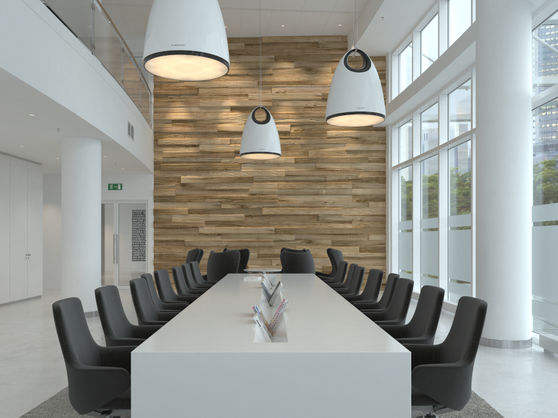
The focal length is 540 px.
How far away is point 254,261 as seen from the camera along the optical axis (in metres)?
14.1

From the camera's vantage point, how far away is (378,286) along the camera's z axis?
6.31 meters

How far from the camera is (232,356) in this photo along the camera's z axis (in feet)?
9.26

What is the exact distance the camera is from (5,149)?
1049 cm

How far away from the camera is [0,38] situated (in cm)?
551

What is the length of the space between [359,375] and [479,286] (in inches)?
179

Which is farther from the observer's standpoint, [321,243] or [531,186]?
[321,243]

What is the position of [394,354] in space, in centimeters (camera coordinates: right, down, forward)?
(61, 78, 283)

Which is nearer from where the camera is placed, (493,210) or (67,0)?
(493,210)

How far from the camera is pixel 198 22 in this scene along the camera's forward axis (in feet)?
17.0

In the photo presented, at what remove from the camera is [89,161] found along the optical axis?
9158 millimetres

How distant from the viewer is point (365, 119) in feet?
25.8

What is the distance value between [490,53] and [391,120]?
6.67 m

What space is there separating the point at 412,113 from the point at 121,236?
810 cm

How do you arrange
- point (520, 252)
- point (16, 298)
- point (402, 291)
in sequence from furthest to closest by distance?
point (16, 298) > point (520, 252) > point (402, 291)

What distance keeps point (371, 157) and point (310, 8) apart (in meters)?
3.97

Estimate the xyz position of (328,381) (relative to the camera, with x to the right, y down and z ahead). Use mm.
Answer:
(263, 923, 2821)

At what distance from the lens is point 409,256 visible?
12894mm

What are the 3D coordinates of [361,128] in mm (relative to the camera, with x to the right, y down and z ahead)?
(2160, -2099, 14240)

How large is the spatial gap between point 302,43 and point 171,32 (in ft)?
32.1

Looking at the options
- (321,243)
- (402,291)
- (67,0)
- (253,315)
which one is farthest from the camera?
(321,243)

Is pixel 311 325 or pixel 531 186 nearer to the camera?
pixel 311 325

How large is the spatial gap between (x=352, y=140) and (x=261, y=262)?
158 inches
